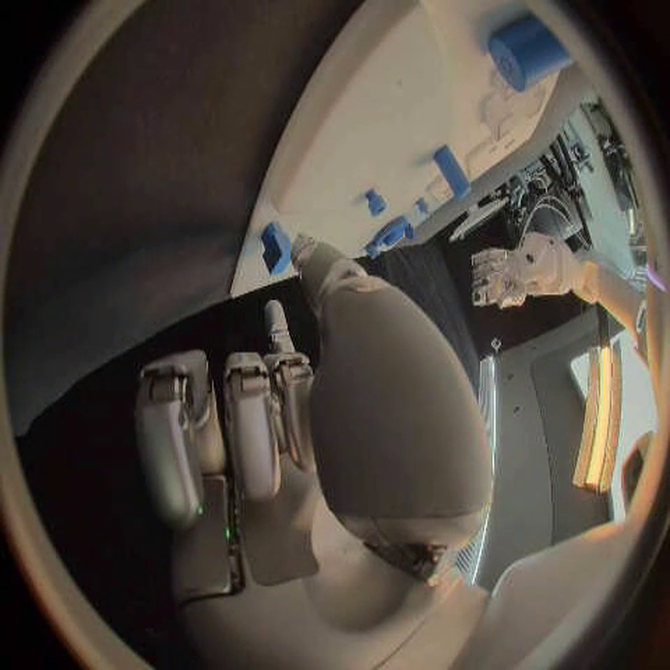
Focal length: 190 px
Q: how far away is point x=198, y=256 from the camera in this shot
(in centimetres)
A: 11.0 cm
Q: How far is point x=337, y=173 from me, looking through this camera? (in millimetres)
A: 95 mm
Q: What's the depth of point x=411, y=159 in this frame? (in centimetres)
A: 11.3 cm
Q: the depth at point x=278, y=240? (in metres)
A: 0.118 m
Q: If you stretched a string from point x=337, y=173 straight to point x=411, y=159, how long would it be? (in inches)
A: 2.7 in
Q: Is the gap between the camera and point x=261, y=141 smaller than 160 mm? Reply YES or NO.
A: YES
